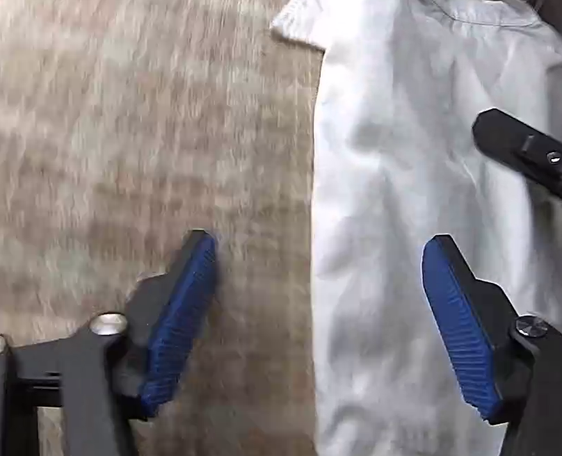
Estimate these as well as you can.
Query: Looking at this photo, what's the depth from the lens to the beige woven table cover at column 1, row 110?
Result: 10.7 centimetres from the camera.
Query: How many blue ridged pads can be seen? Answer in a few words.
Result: Two blue pads
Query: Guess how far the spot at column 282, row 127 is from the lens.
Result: It's 15.0 centimetres away.
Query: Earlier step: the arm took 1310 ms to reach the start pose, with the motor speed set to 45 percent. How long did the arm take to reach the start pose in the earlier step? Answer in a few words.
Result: 1310 ms
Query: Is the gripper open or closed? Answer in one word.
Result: Open
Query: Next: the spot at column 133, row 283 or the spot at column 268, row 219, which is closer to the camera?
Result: The spot at column 133, row 283, I think.
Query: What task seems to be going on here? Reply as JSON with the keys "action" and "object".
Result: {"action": "pick up or fold", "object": "white cloth"}
